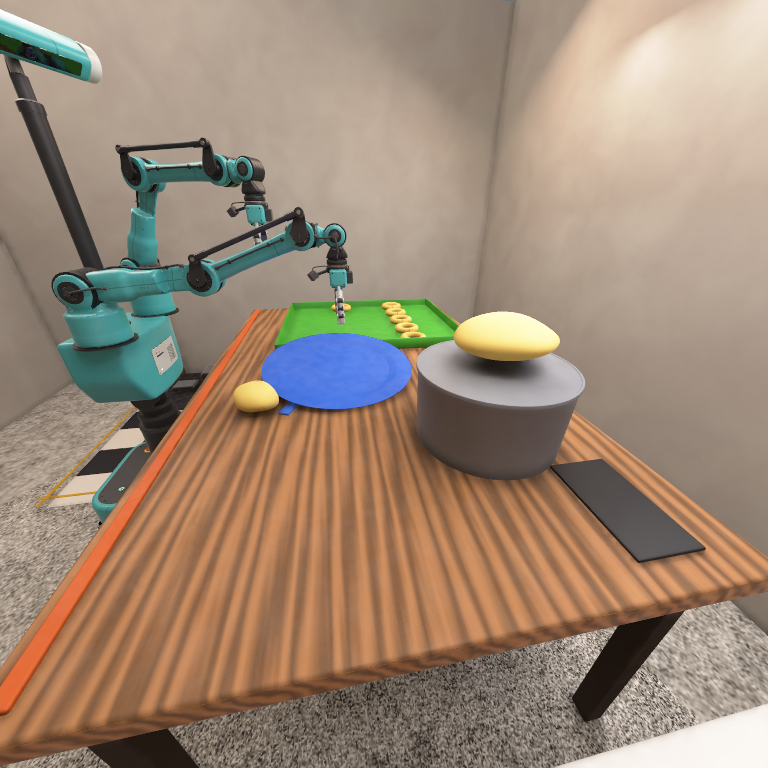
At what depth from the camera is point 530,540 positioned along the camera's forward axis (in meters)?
0.58

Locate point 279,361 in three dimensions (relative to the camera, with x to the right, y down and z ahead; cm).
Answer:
(-38.5, -8.3, 117.4)

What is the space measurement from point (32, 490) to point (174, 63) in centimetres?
262.7

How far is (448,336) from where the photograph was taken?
142.2cm

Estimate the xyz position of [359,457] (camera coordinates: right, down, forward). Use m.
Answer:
(-0.060, 0.179, 0.777)

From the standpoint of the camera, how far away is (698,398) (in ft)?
4.09

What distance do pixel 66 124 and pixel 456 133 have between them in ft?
8.56

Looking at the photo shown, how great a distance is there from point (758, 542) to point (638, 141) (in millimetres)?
1648

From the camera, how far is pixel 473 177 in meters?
2.57

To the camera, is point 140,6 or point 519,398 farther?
point 140,6

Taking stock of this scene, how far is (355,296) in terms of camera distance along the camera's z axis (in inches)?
111.79

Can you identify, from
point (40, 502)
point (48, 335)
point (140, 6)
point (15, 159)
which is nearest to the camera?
point (40, 502)

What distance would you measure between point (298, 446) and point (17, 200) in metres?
2.97

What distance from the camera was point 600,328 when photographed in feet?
5.48

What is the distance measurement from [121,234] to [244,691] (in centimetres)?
300.3

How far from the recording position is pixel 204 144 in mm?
910

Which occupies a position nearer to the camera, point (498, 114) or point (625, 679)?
point (625, 679)

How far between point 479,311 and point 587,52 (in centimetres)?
170.0

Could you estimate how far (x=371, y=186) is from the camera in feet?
8.12

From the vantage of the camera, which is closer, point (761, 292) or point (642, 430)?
point (761, 292)

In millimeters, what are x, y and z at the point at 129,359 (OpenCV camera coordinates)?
(-858, -83, 1075)

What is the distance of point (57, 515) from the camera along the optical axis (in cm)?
152.3

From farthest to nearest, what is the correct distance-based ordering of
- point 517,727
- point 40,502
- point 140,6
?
point 140,6, point 40,502, point 517,727
